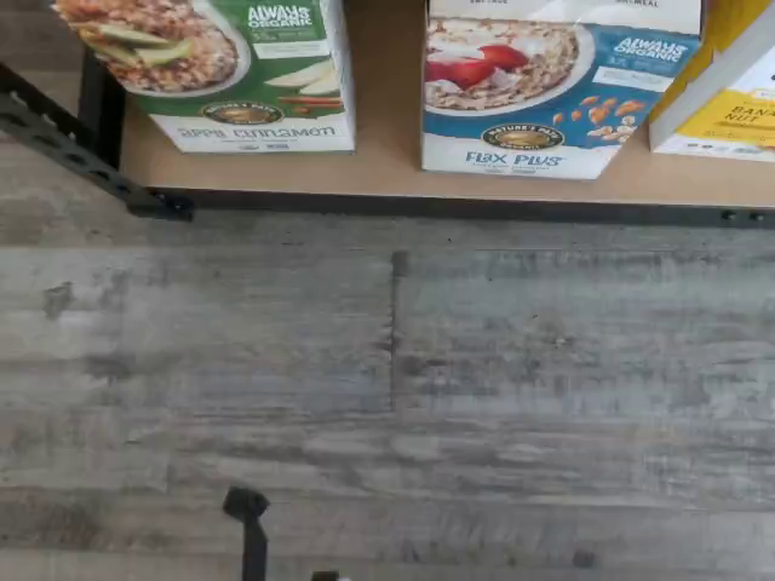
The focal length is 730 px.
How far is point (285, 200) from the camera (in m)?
0.564
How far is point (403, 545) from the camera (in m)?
0.584
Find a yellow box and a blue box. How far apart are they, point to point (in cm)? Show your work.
Yellow box: pixel (727, 109), depth ~ 43.3 cm
Blue box: pixel (552, 86), depth ~ 38.6 cm
Difference in the image plane ~ 11.2 cm
Depth difference = 43.3 - 38.6 = 4.7 cm
Total distance = sqrt(difference in the image plane**2 + depth difference**2) = sqrt(11.2**2 + 4.7**2) = 12.1 cm
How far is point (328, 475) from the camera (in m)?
0.591
